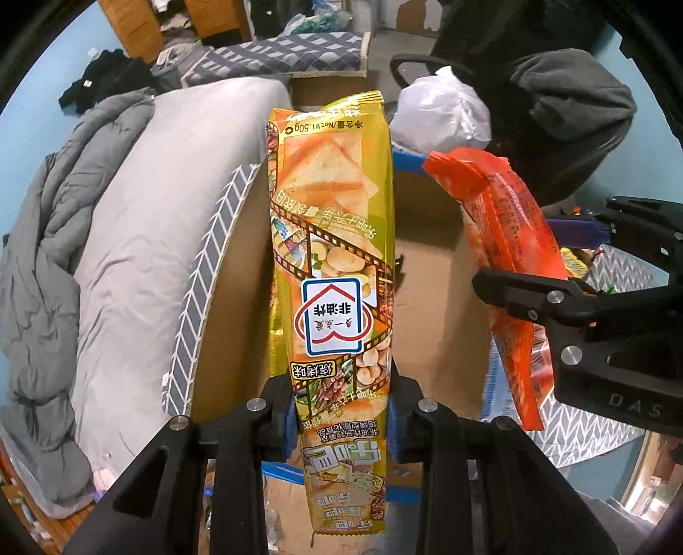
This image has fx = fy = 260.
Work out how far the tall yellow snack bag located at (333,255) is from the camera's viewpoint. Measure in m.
Its depth is about 0.077 m.
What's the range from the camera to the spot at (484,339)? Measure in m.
Close to 0.188 m.
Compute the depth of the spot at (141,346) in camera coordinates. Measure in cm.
Its depth is about 55.5 cm.
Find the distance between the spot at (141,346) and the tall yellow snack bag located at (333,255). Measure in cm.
Roughly 73.6 cm.
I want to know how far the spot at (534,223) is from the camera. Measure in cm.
Close to 10.5 cm.
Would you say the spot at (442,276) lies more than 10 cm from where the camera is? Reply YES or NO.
YES.
